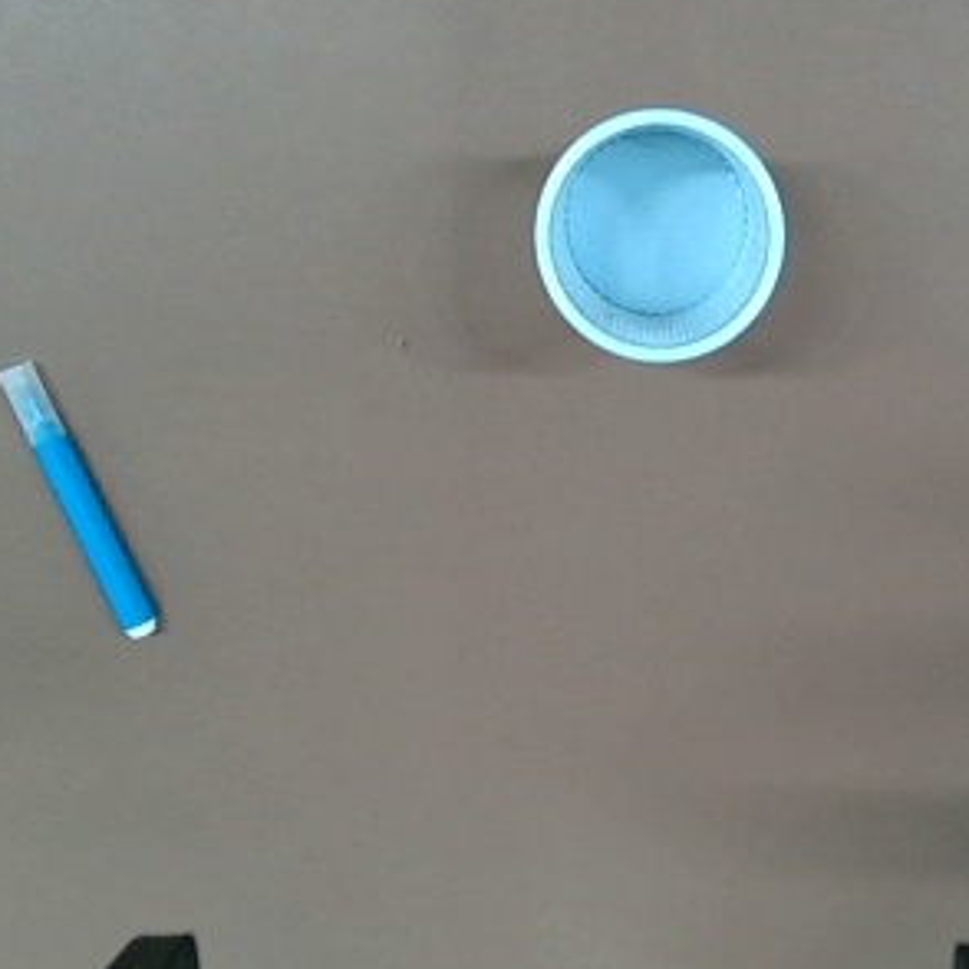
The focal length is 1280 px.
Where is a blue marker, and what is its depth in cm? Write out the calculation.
Location: (70, 486)
Endpoints: (13, 366), (145, 635)
Apparent size = √((145 − 13)² + (635 − 366)²) = 300 px
Real size ≈ 13.3 cm
Depth = focal length × real size ÷ apparent size = 1280 × 13.3 ÷ 300 = 56.7 cm
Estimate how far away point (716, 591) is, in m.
0.597
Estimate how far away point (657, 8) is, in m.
0.528
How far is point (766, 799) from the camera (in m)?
0.627
